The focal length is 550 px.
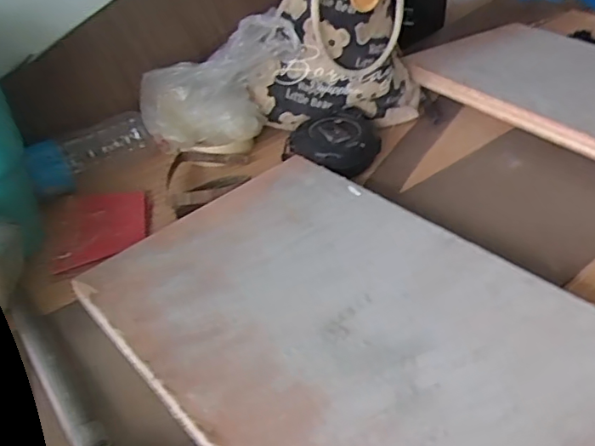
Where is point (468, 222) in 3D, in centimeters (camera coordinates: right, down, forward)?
(15.1, 0.0, 48.7)

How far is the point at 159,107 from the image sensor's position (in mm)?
560

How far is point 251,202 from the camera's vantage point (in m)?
0.52

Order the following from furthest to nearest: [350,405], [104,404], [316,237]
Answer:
[316,237] → [104,404] → [350,405]

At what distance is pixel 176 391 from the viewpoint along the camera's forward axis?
0.36 meters

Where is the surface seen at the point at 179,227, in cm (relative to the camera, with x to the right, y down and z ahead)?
(-10.7, 0.4, 50.4)

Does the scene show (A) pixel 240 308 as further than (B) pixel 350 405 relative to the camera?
Yes

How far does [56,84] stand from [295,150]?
26.3 cm

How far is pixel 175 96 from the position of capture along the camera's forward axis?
0.55 m

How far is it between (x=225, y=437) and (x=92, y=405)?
0.347ft

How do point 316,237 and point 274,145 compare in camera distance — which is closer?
point 316,237

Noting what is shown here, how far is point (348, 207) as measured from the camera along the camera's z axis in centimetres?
49.9

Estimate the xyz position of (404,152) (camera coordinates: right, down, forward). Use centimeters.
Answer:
(11.7, -7.7, 60.8)

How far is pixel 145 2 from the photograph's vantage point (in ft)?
1.91

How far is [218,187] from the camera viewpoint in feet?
1.77

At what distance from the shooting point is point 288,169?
22.10 inches

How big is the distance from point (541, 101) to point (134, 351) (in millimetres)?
470

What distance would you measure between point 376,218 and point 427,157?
150mm

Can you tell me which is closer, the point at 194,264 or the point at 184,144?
the point at 194,264

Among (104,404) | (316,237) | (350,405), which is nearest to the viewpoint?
(350,405)

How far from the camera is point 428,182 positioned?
0.55 metres

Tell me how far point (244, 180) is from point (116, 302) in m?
0.18

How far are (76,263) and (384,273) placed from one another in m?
0.28
